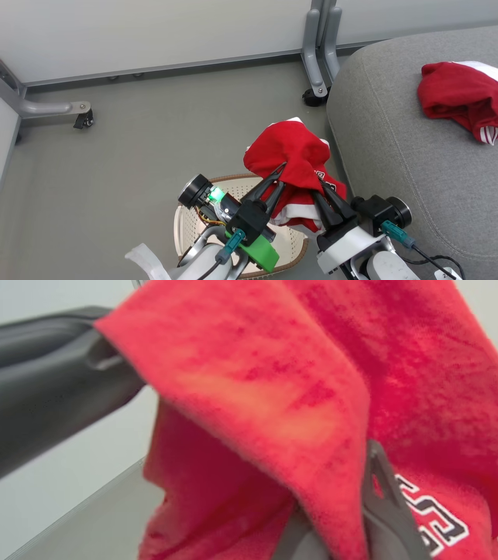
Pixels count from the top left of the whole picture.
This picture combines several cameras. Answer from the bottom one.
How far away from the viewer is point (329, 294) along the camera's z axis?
0.311 ft

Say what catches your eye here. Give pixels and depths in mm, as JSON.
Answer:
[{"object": "jersey", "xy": [338, 326], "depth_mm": 99}]

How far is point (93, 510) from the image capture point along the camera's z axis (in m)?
0.991

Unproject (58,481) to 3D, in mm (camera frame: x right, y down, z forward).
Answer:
(-364, 121, 839)

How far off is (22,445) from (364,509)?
0.075 meters

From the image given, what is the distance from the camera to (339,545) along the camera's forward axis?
7.1cm

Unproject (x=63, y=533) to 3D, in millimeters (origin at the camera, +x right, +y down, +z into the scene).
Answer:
(-404, 253, 948)

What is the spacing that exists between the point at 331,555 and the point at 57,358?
7.1 centimetres

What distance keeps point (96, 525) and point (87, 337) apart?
3.054 feet

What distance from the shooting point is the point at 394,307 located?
9.9cm

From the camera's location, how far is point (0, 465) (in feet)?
0.307

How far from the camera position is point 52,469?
32.55 inches

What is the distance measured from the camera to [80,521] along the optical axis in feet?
3.176

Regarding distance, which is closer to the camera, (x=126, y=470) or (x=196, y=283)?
(x=196, y=283)

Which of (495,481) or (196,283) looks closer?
(196,283)

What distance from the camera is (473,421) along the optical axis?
0.340 feet

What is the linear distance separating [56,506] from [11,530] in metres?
0.082

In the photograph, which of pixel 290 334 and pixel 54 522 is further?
pixel 54 522
